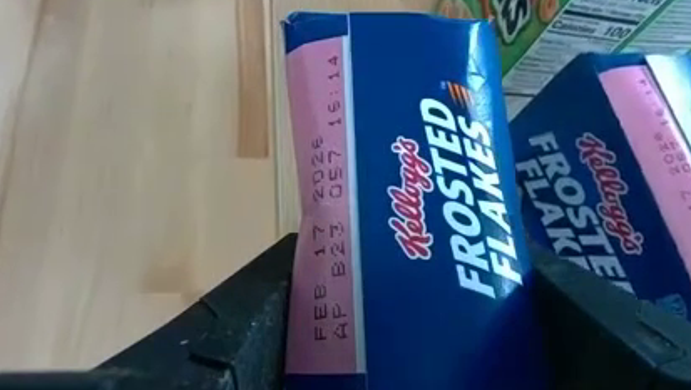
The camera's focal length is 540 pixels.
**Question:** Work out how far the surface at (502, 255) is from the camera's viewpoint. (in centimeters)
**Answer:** Somewhere near 8.5 centimeters.

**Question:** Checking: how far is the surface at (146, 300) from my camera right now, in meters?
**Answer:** Looks like 0.336 meters.

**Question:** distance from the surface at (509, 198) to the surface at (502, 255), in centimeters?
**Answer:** Looks like 1.0 centimeters.

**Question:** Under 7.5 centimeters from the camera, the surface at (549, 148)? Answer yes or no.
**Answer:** no

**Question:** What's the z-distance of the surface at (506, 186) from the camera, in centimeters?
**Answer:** I'd say 9.0 centimeters.

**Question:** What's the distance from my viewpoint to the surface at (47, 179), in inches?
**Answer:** 13.8 inches from the camera.

